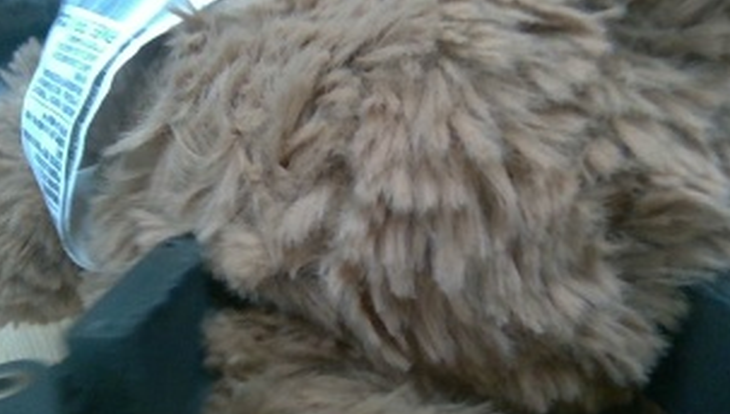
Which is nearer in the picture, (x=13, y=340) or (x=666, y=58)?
(x=666, y=58)

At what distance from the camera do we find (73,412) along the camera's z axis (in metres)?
0.064

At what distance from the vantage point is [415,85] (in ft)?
0.245

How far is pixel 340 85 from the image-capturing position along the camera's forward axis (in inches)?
3.06

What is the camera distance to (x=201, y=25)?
102mm

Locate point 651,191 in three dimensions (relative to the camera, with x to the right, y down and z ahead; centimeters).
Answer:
(4.0, -0.2, 7.3)

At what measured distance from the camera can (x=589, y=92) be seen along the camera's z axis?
74mm

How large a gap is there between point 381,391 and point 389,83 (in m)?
0.045

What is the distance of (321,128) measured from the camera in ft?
0.254

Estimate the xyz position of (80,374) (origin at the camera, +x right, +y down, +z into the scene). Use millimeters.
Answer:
(-36, 21, 66)

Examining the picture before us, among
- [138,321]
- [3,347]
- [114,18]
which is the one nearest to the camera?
[138,321]

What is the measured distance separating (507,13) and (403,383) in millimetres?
56

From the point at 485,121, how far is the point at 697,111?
0.032 m

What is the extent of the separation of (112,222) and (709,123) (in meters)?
0.101

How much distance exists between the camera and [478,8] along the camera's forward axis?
0.075 metres

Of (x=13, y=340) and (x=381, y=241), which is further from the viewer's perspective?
(x=13, y=340)

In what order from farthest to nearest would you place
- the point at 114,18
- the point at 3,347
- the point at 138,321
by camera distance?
the point at 3,347 → the point at 114,18 → the point at 138,321

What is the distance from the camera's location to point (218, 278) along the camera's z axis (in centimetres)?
8.4

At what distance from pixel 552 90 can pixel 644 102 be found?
1.4cm

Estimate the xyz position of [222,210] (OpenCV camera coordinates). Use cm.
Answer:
(-2.2, 0.1, 8.4)

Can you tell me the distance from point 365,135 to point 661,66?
44 mm

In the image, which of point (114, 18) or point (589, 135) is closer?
point (589, 135)

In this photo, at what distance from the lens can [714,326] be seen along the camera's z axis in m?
0.073
